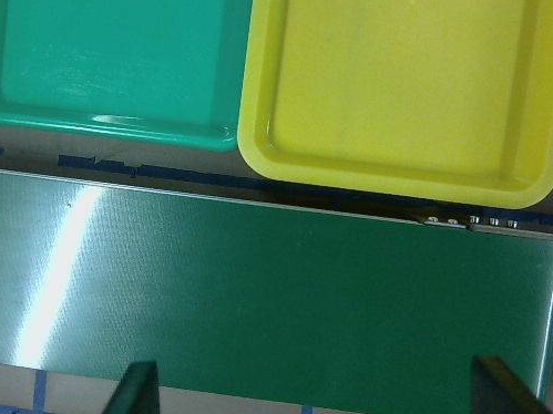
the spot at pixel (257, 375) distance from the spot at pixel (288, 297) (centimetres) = 6.5
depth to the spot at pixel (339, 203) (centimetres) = 44.9
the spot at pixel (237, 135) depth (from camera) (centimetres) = 41.8
